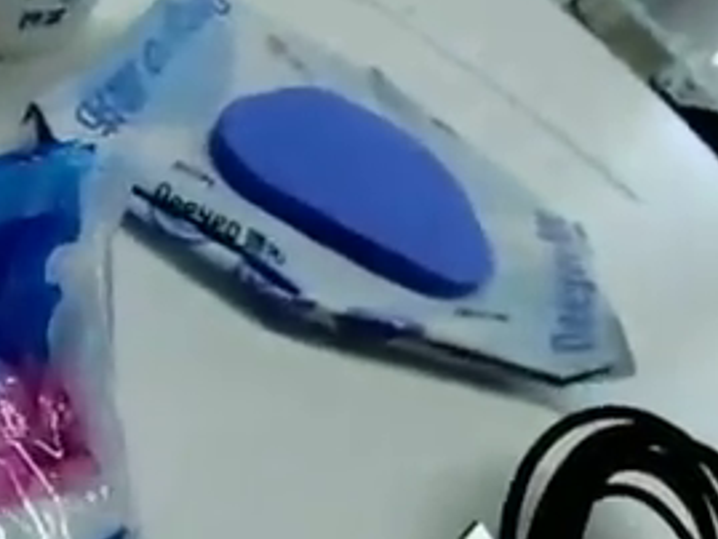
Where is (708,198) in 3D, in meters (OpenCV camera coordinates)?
(0.431, -0.109, 0.623)

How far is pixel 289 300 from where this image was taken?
153 millimetres

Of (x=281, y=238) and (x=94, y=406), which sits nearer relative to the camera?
(x=94, y=406)

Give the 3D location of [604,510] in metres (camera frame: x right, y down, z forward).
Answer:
(0.084, 0.084, 0.171)

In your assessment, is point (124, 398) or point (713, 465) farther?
point (713, 465)

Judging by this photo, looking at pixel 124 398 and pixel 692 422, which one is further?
pixel 692 422

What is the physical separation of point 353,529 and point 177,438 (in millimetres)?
47

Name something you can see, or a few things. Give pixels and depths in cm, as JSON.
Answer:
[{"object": "white table", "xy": [425, 452], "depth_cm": 15.2}]

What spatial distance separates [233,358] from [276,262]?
0.096 feet

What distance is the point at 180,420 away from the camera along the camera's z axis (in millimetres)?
123

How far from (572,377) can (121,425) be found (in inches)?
5.75

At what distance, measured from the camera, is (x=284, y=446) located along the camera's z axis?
0.433ft

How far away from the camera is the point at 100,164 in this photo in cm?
9.7

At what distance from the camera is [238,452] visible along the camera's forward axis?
12.5cm

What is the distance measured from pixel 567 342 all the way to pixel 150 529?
0.153m

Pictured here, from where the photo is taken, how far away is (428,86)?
311 mm

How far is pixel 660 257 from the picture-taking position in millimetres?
362

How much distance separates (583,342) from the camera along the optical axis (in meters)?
0.193
